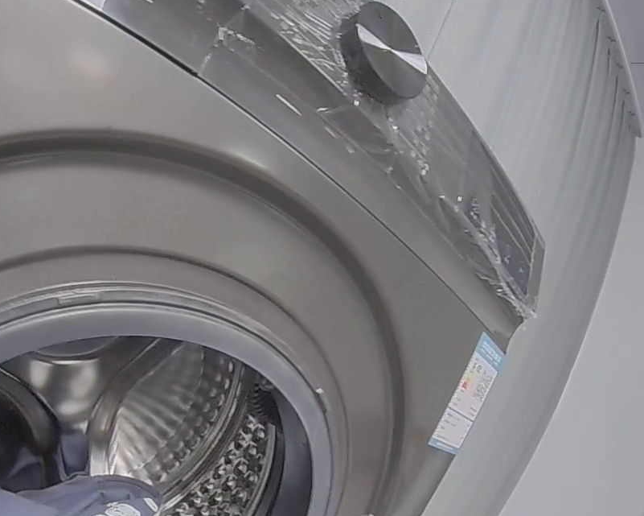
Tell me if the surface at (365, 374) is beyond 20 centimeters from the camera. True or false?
true
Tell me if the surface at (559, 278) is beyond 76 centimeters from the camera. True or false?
true
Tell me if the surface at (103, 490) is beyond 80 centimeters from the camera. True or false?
false
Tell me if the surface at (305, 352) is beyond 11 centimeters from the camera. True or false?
true
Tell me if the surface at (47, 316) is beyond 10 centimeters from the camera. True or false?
true
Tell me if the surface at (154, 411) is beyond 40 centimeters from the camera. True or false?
true
